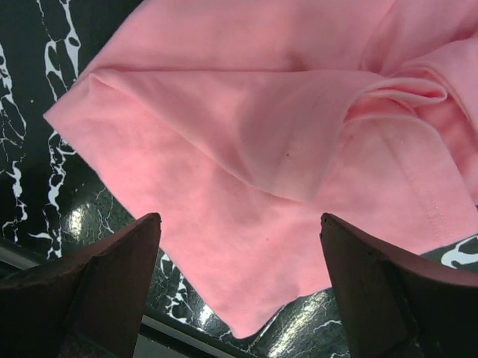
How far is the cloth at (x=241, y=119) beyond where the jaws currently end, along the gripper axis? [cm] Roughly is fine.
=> 6
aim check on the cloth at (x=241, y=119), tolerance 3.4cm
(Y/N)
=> Y
